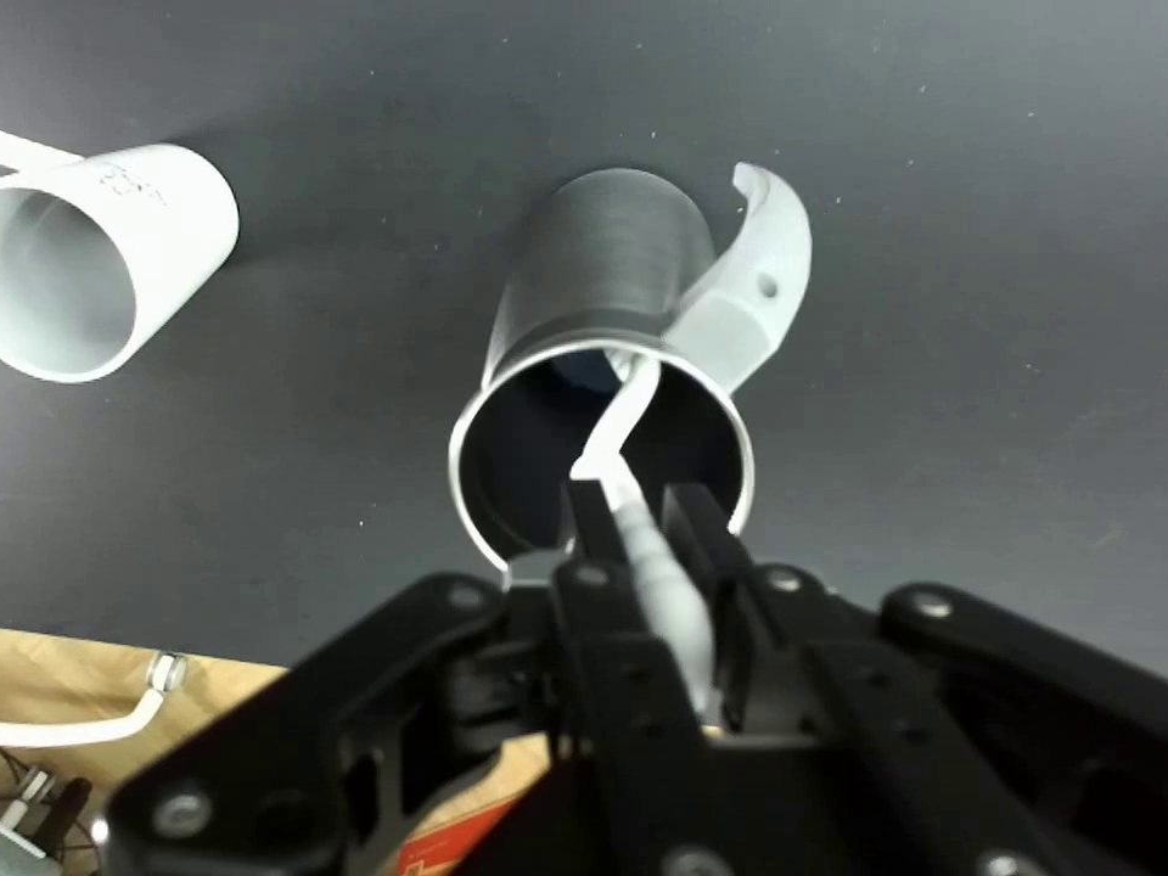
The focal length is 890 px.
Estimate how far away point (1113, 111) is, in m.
0.394
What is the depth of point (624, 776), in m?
0.080
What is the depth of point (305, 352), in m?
0.500
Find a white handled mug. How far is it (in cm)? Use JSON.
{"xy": [86, 281], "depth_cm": 42.2}
